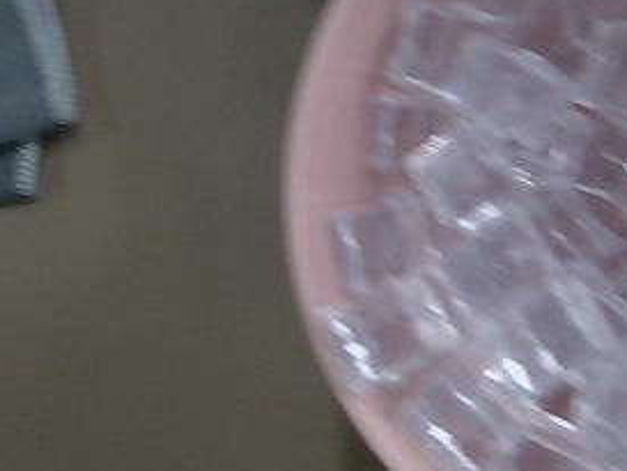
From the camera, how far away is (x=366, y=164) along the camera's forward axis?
0.896 ft

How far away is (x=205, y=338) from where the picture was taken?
35.1 centimetres

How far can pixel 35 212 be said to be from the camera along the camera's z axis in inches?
14.67

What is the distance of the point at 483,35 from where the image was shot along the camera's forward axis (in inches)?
11.06

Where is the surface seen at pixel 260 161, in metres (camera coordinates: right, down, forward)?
(-0.018, -0.025, 0.356)

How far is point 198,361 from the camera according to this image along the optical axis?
350 mm

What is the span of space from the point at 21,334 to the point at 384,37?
17.4 cm

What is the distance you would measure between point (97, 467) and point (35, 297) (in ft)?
0.20

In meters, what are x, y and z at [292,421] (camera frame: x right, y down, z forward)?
(-0.007, 0.059, 0.340)

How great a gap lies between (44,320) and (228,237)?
71 mm

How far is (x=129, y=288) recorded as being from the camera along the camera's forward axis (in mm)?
360

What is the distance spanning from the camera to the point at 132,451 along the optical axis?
352mm

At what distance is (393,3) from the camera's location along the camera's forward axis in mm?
271

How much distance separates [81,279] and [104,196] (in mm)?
30

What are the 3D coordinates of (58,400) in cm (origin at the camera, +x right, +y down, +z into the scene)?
(-8.6, 5.6, 36.0)

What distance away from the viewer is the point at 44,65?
37.4 cm

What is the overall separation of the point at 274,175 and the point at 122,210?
0.180ft
